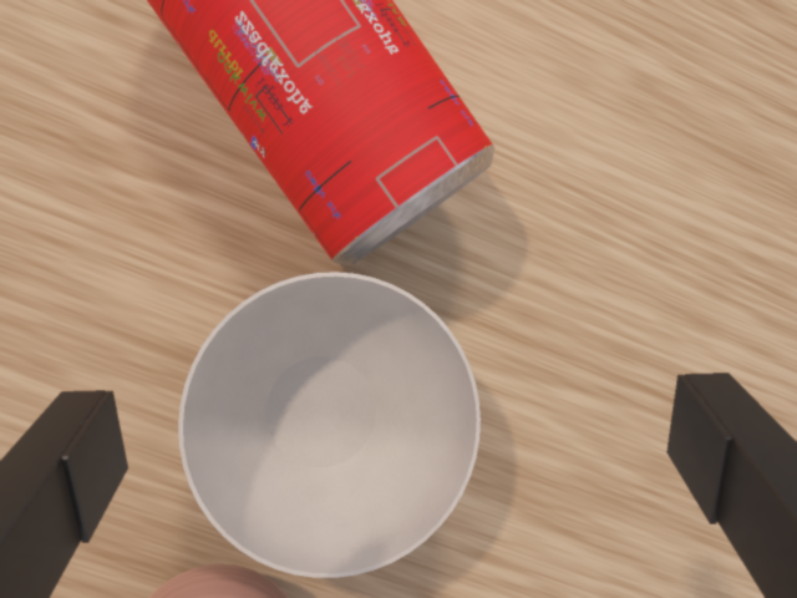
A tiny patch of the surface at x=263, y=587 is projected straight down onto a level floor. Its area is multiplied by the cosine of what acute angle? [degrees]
79
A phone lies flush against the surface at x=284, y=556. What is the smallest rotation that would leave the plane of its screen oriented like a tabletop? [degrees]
84
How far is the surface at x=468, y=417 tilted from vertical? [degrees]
3
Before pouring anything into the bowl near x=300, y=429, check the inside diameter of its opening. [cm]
8.8
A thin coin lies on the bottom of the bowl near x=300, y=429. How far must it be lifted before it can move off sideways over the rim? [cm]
4.6
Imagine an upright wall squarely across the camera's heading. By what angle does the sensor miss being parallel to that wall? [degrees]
78
